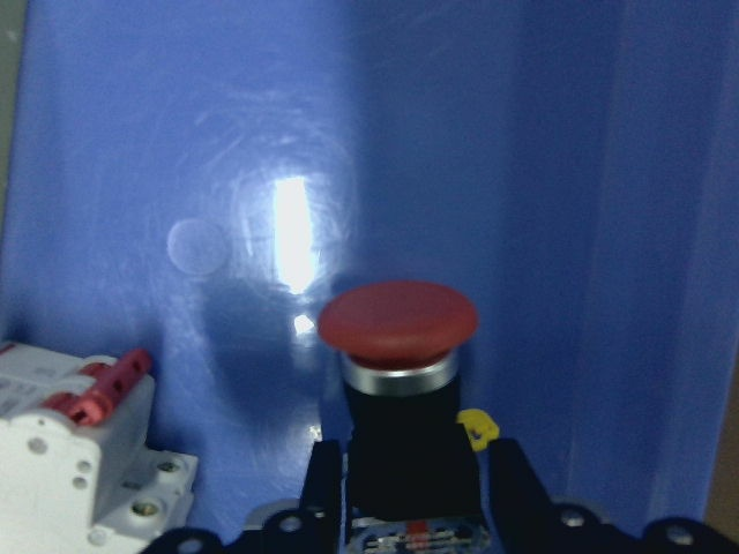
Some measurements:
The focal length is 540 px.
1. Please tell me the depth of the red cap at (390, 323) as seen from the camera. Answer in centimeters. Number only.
13
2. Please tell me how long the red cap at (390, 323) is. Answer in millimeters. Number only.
40
